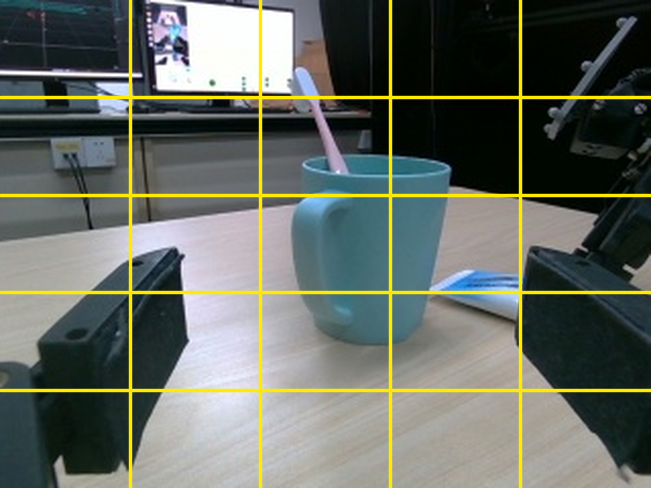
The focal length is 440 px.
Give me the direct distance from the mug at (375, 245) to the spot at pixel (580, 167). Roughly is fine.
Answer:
1.3 m
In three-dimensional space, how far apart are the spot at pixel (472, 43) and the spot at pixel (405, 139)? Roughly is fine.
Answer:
0.4 m
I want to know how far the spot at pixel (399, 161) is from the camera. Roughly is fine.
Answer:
0.3 m
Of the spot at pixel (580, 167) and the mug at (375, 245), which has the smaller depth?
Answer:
the mug at (375, 245)
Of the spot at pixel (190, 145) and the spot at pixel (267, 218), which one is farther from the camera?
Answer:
the spot at pixel (190, 145)
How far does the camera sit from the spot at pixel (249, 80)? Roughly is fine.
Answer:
1.8 m
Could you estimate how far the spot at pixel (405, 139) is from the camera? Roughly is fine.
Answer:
1.6 m
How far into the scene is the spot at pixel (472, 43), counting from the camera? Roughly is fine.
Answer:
1.5 m
